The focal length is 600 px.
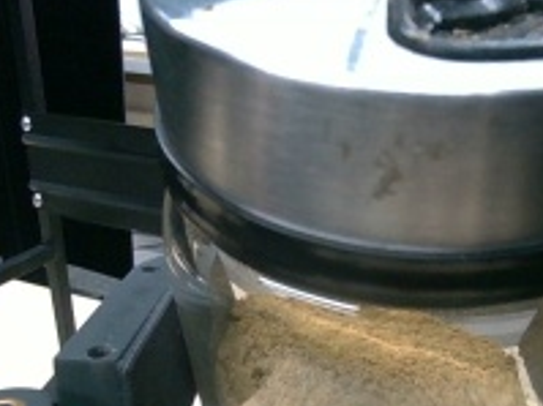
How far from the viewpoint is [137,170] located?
0.320 metres

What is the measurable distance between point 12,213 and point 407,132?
1718 millimetres

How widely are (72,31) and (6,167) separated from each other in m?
0.426

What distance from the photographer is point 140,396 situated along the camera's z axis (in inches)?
2.89

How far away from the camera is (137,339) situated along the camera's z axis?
76 millimetres

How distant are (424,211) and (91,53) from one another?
1373 mm

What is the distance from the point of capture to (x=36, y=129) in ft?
1.120

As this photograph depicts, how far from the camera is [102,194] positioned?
33.3 cm

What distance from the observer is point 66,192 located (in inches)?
13.44

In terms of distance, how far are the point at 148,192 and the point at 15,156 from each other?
1.376m

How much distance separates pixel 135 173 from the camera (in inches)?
12.65

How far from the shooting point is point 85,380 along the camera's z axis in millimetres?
71

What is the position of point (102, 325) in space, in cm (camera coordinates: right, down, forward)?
(-2.2, 1.6, 7.9)

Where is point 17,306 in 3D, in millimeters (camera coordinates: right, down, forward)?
(-211, 88, 510)

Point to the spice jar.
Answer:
(399, 333)
